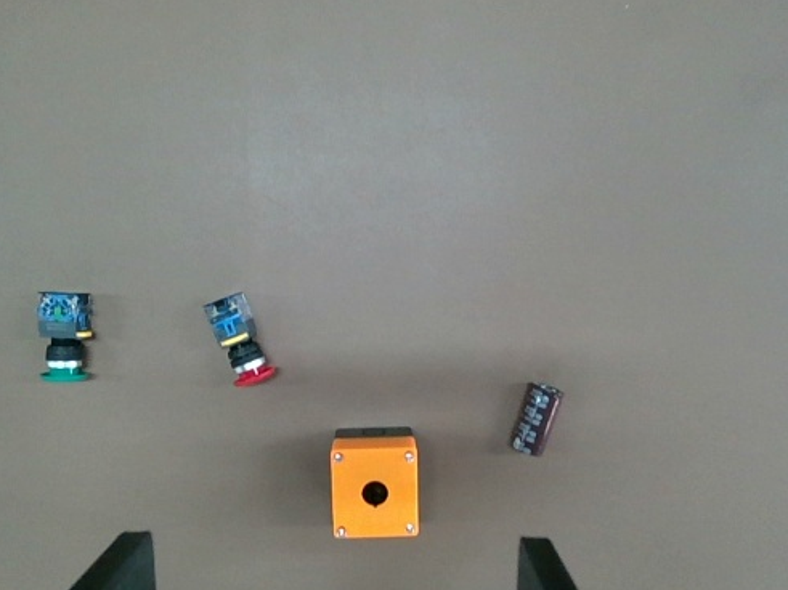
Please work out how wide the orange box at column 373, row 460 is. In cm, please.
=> 7.1 centimetres.
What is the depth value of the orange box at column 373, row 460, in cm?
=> 51.6 centimetres.
